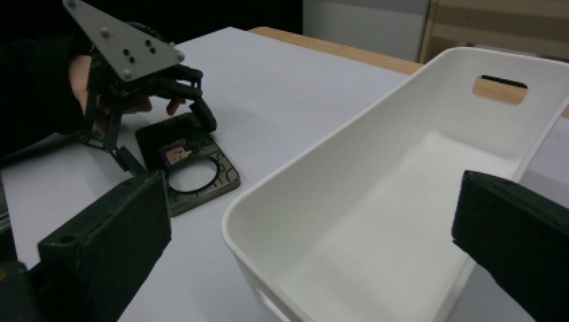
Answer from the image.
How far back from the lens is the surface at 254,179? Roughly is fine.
The camera is 29 centimetres from the surface at 254,179.
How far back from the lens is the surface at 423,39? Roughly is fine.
The camera is 140 centimetres from the surface at 423,39.
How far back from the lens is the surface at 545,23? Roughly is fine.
The camera is 108 centimetres from the surface at 545,23.
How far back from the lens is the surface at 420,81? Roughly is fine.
The camera is 24 centimetres from the surface at 420,81.
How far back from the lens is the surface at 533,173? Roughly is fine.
The camera is 27 centimetres from the surface at 533,173.
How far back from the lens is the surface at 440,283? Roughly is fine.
The camera is 20 centimetres from the surface at 440,283.
